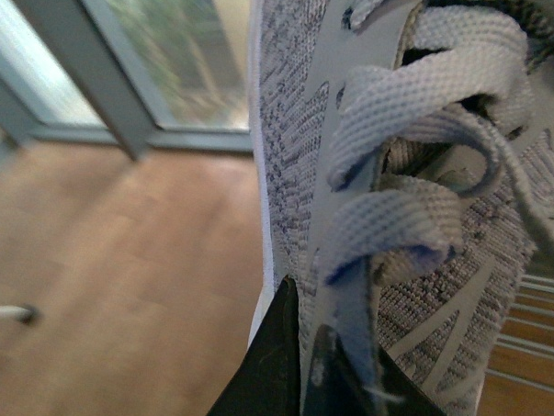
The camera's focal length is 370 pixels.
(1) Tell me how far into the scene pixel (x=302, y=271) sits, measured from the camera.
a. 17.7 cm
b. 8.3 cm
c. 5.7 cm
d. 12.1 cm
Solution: b. 8.3 cm
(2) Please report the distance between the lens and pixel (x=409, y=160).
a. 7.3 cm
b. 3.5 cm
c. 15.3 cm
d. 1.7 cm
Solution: a. 7.3 cm
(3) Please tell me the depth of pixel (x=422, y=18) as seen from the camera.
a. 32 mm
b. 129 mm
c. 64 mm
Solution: c. 64 mm
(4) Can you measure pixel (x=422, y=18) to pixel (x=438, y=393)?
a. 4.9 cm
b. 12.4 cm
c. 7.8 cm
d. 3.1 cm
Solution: c. 7.8 cm
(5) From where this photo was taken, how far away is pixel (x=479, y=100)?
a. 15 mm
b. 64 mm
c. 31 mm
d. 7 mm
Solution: b. 64 mm
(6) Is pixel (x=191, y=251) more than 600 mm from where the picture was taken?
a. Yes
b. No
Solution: a. Yes
